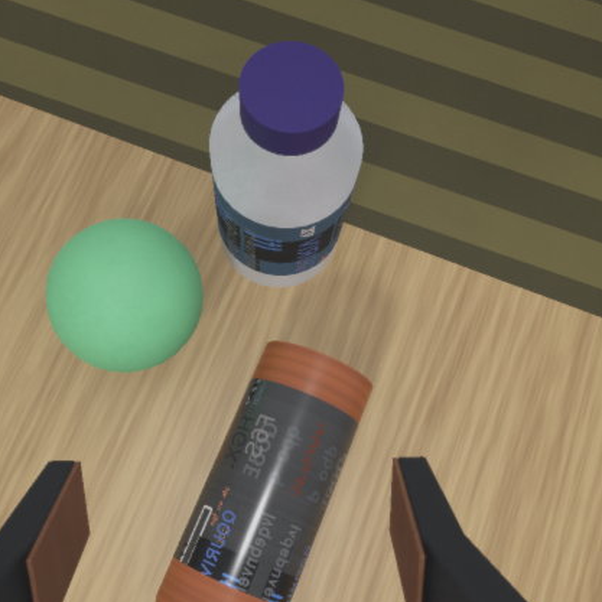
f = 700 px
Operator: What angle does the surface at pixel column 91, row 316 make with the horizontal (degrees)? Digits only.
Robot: 36
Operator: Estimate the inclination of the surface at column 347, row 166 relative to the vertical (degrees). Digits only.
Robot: 30
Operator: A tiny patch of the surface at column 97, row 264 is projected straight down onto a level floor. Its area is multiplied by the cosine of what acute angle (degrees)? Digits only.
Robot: 10
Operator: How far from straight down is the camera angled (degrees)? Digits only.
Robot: 18
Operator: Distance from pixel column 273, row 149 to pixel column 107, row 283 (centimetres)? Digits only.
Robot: 7.2
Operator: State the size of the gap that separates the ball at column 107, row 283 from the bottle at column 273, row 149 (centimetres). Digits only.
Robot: 1.6
